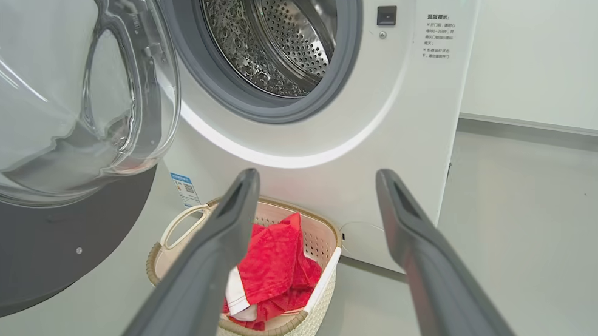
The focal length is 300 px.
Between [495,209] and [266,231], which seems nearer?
[266,231]

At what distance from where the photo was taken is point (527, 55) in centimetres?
77.2

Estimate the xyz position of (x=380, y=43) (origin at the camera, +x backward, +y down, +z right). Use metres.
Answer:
(-0.357, -0.150, 0.098)

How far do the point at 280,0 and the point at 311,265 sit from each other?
0.66 metres

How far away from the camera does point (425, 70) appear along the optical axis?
0.33 m

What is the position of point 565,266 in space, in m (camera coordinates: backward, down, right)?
(-0.535, 0.189, 0.511)

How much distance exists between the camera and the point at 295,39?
0.79 meters

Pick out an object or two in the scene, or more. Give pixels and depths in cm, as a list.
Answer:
- white wall [574, 23]: 69.2 cm
- steel drum [277, 23]: 79.5 cm
- washing machine [404, 85]: 35.1 cm

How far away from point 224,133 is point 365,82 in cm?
28.2

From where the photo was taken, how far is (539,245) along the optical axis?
1.908 ft

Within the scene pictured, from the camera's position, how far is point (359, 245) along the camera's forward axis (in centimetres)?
54.1

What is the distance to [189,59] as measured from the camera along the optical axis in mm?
503

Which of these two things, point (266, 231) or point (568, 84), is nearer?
point (266, 231)

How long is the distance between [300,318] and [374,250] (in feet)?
0.71

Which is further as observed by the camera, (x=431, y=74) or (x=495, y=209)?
(x=495, y=209)

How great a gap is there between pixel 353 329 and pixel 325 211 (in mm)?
203

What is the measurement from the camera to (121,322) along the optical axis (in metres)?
0.54

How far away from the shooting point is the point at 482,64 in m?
0.83
